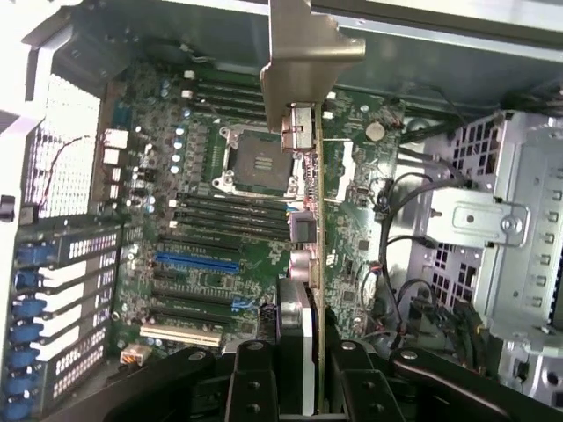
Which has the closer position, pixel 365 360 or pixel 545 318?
pixel 365 360

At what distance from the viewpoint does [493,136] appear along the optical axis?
1.012 feet

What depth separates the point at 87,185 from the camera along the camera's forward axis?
0.332 meters

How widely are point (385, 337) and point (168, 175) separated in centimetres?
29.4

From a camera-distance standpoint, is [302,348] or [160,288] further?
[160,288]

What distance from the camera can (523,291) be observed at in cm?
30.1

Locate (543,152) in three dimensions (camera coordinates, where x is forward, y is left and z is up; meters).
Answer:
(0.295, -0.226, 0.054)

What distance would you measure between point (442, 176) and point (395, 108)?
0.303 ft

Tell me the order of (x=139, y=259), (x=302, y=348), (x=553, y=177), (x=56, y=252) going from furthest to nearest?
(x=139, y=259) > (x=553, y=177) > (x=56, y=252) > (x=302, y=348)

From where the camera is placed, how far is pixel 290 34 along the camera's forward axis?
9.2 cm

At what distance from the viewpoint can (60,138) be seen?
280 mm

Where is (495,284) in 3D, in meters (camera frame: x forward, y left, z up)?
(0.301, -0.189, -0.061)

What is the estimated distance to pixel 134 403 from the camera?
7.9 cm

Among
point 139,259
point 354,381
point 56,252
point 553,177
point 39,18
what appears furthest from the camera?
point 139,259

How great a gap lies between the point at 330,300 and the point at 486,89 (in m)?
0.256

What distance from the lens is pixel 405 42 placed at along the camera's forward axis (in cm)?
23.6

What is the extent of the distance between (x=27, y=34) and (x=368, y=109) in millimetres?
297

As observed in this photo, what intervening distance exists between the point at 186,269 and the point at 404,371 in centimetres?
31.5

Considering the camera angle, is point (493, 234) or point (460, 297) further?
point (460, 297)

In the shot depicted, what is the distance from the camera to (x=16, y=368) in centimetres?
26.2

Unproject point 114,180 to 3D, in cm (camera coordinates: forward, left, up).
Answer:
(36.0, 17.3, 3.6)

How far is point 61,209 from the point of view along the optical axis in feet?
0.974

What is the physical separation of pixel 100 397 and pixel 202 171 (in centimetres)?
30.8
